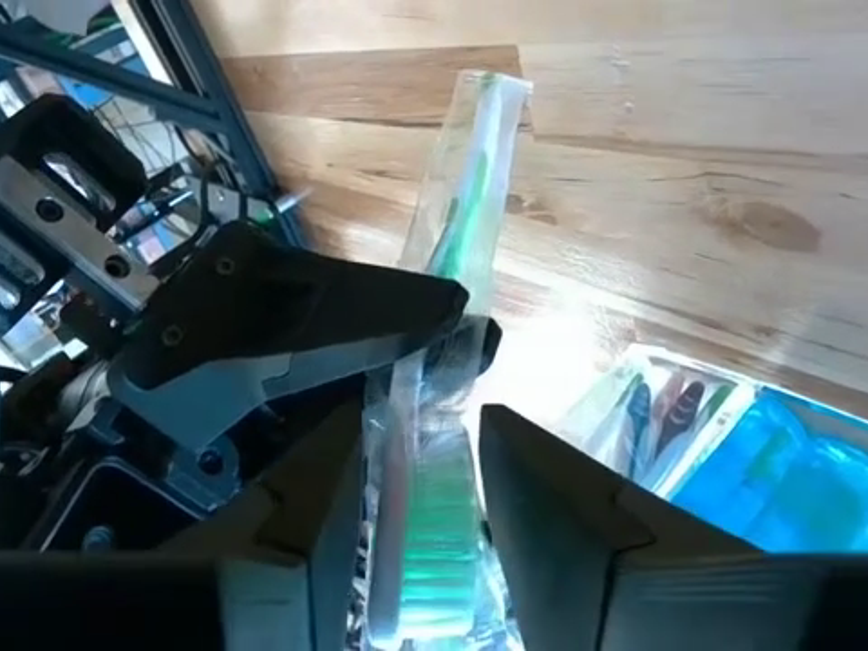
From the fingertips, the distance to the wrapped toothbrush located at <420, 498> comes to 1.2 cm.
